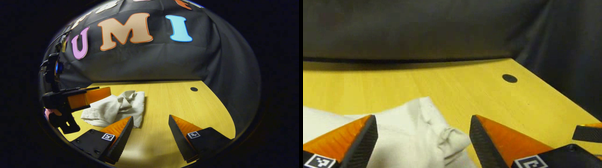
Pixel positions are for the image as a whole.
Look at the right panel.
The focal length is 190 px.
sensor-to-pixel 357,131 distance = 121 mm.
viewer distance to pixel 531,106 = 453 mm.
nearer item, pixel 526,102 vs pixel 363,34 = Pixel 363,34.
pixel 329,109 z distance from camera = 308 mm.
pixel 423,37 observed depth = 413 mm.
